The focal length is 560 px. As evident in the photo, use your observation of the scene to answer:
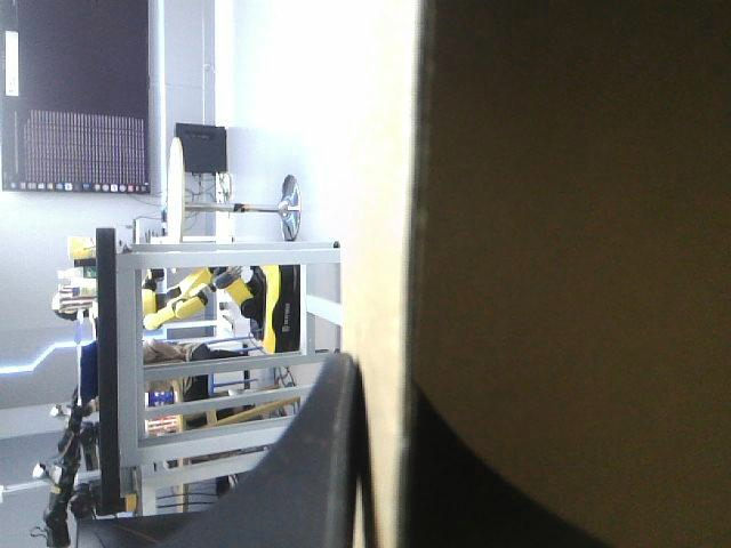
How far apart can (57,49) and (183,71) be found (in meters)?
0.92

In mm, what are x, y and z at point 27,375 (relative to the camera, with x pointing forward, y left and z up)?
(4231, 2466, -959)

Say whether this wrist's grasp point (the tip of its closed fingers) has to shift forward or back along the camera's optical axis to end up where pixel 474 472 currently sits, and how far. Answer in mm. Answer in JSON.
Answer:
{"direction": "back", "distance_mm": 46}

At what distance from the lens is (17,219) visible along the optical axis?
4.24 m

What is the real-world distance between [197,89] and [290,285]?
2.88m

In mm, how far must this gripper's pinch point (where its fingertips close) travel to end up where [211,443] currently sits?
1267

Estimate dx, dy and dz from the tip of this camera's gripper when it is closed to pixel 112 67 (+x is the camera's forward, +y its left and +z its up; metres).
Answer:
(4.435, 1.985, 1.457)

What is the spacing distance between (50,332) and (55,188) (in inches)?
43.17

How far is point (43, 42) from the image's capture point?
4.34 m

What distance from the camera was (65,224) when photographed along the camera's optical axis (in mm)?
4381

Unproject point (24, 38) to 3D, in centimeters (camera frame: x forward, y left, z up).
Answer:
(429.5, 253.0, 156.7)

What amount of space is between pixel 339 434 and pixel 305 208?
2568 mm

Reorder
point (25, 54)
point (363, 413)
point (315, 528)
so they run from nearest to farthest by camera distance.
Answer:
point (315, 528), point (363, 413), point (25, 54)

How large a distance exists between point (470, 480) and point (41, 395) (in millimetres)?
4958

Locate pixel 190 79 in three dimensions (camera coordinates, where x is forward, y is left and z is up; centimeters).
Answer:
(461.6, 138.6, 135.7)

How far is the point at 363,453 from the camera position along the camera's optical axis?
0.10 meters

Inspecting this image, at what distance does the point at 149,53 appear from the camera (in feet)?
15.38

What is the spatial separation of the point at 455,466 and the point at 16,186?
4.93 m

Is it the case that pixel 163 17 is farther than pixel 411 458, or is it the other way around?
pixel 163 17

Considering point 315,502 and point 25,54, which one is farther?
point 25,54

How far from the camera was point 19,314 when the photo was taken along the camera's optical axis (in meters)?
4.23

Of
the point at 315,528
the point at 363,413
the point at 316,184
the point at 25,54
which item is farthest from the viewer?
the point at 25,54

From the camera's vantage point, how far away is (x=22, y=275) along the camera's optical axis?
424.0cm

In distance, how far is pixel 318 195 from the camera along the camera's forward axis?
8.212 ft

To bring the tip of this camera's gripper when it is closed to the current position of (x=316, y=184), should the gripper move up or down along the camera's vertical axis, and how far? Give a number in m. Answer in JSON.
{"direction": "up", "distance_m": 0.307}

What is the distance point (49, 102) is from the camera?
4.37 metres
